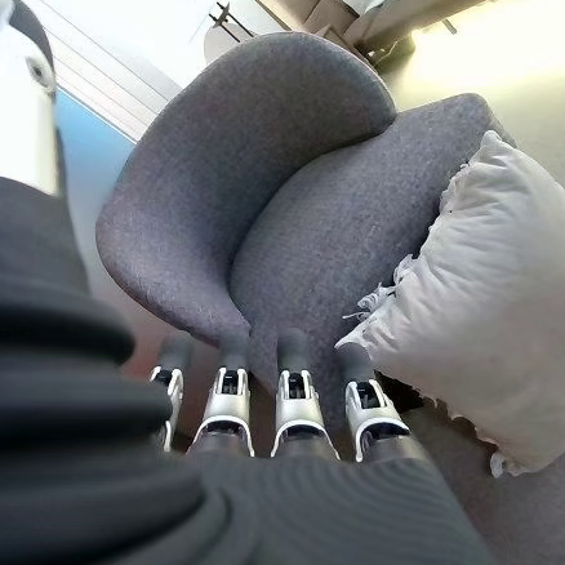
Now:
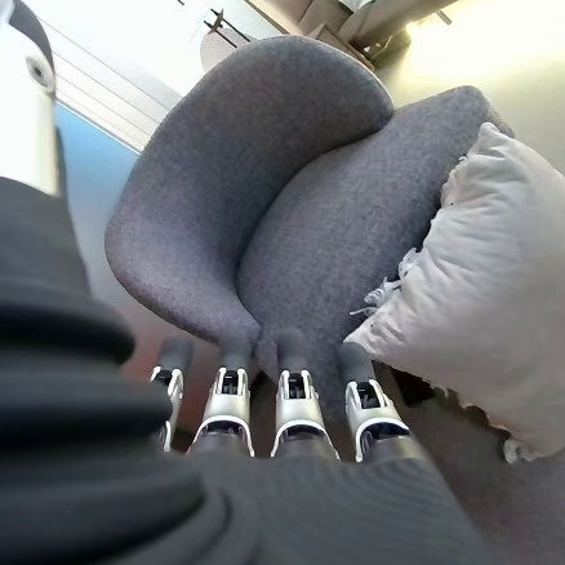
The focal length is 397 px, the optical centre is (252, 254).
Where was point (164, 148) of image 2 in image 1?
[162, 140]
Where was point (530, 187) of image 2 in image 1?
[531, 198]
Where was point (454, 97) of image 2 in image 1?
[458, 104]
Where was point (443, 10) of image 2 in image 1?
[449, 19]
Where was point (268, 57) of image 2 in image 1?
[273, 53]
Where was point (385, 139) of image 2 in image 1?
[386, 143]
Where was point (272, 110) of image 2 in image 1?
[274, 107]
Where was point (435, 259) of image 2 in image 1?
[431, 267]
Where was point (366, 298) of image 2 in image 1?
[360, 302]
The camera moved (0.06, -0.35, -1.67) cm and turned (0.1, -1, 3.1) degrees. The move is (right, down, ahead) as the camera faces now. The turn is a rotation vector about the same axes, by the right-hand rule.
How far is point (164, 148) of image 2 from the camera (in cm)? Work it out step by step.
In image 1: (162, 140)
Lens distortion: small
With the camera's turn undone = (162, 140) rotated by (-0.1, 1, -3.1) degrees = (163, 146)
Shift in y = 146 - 148 = -2 px, too small to triangulate
Depth ≈ 119.4 cm
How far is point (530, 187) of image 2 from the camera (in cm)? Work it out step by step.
In image 1: (531, 198)
Lens distortion: too large to triangulate
Depth ≈ 58.7 cm
